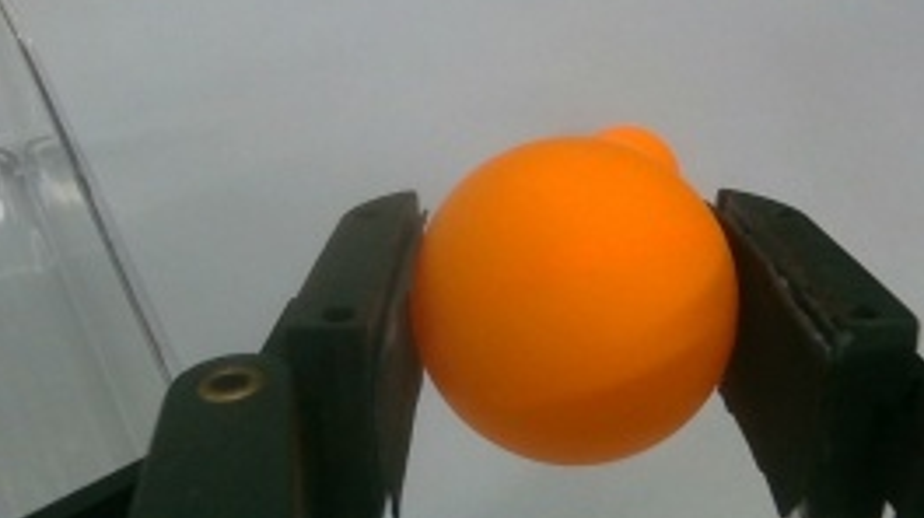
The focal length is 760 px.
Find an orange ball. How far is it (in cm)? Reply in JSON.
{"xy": [572, 288], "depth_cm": 7.0}
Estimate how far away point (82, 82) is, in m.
0.25
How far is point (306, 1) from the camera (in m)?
0.31
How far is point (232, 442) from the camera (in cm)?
5.9
